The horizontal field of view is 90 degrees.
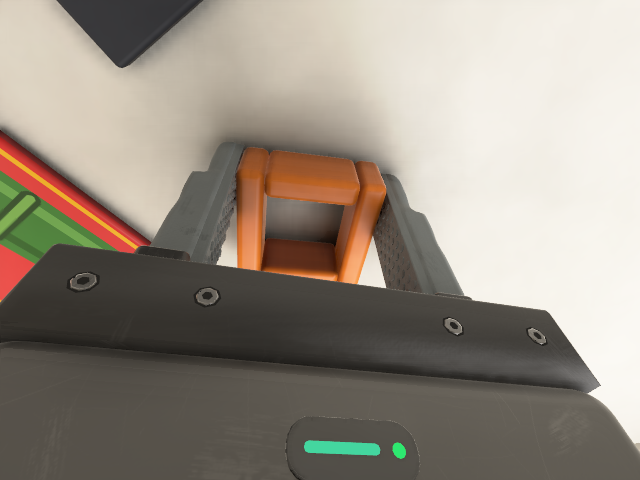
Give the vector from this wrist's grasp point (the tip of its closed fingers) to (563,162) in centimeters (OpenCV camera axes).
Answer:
(12.0, -0.7, 0.1)

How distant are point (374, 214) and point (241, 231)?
5.7cm

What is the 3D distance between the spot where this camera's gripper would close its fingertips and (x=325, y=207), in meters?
0.02

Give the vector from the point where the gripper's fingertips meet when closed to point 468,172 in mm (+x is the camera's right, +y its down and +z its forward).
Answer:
(76, -3, 2)

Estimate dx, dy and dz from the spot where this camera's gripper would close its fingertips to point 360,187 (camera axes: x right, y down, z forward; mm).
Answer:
(21, 8, -21)

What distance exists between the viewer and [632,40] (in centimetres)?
12.0

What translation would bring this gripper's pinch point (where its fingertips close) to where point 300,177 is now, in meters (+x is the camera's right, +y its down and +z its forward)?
(-0.003, 0.005, -0.027)

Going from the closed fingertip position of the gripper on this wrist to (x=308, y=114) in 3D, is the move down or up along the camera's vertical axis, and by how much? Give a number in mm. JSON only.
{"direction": "up", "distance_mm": 23}

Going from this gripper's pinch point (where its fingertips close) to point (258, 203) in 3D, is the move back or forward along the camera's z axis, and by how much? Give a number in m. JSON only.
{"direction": "back", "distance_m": 0.022}

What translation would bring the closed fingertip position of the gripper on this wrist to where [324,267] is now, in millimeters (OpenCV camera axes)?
(7, 43, 7)

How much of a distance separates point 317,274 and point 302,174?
2.05 inches

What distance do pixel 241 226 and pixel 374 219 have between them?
0.184ft

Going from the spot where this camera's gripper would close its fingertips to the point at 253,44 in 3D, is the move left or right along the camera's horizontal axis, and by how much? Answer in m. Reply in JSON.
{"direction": "left", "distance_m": 0.019}

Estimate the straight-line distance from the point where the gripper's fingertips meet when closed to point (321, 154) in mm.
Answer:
13

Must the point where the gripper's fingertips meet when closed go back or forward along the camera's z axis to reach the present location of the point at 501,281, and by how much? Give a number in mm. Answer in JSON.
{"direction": "forward", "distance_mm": 50}

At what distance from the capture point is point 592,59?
12.4cm

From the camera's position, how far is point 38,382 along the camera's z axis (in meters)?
0.04

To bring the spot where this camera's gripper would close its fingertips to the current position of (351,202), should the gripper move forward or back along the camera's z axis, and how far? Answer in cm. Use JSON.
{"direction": "back", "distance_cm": 2.1}

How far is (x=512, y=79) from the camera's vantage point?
0.417 ft

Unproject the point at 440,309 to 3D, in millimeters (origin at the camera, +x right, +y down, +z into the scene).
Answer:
(27, 15, 71)
